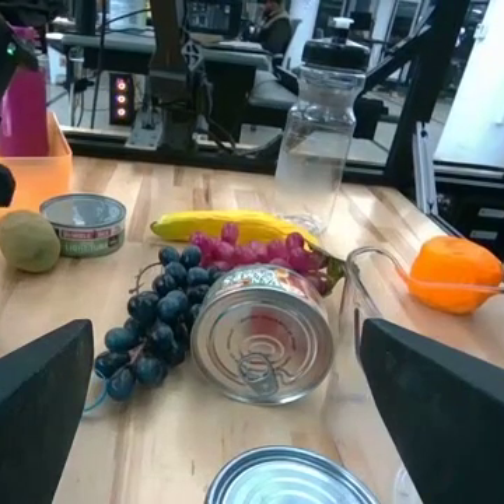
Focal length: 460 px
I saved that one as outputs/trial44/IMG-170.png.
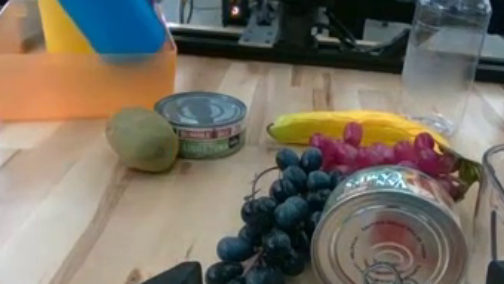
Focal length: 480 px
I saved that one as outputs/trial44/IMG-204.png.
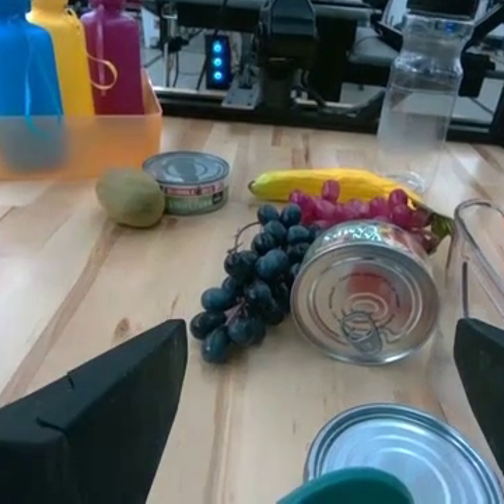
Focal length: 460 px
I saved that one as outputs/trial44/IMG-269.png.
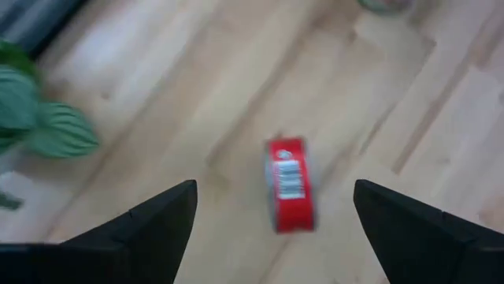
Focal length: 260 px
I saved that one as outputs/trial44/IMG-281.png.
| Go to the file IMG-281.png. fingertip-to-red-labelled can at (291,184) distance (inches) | 3.3 |
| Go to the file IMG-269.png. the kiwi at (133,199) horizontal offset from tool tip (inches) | left by 5.3 |
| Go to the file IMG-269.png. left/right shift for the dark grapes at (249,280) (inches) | left by 1.3 |
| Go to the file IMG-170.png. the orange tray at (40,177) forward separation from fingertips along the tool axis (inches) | 15.4 |
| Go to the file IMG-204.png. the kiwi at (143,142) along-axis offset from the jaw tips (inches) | 10.9 |
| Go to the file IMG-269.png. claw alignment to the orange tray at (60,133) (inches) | left by 9.1; up by 0.7 |
